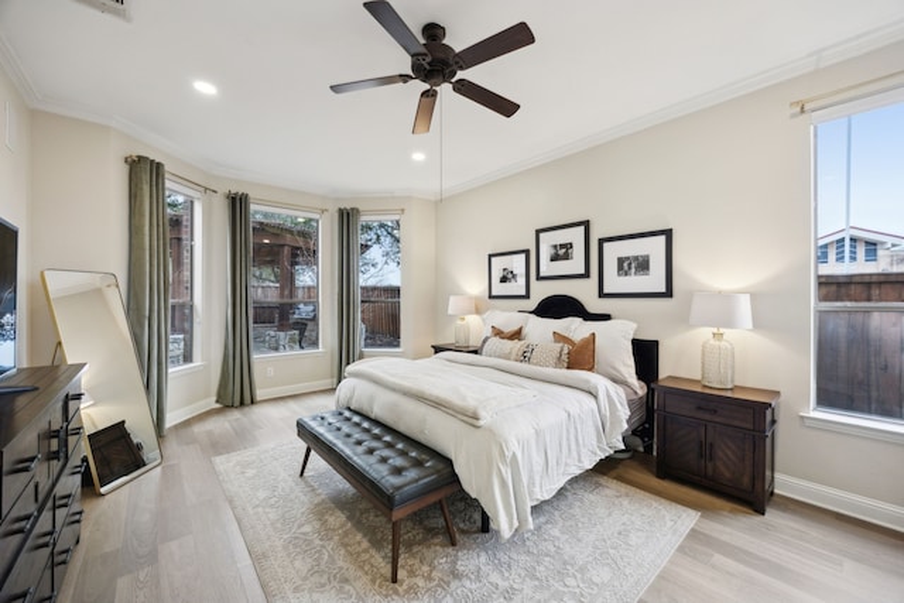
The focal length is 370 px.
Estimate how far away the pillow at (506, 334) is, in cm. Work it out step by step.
Edges: (491, 333), (521, 333)
True span ≈ 31.3 cm
Span in the image = 521 − 491 = 30 px
Distance = focal length × true span / span in the image = 370 × 31.3 / 30 = 386.0 cm
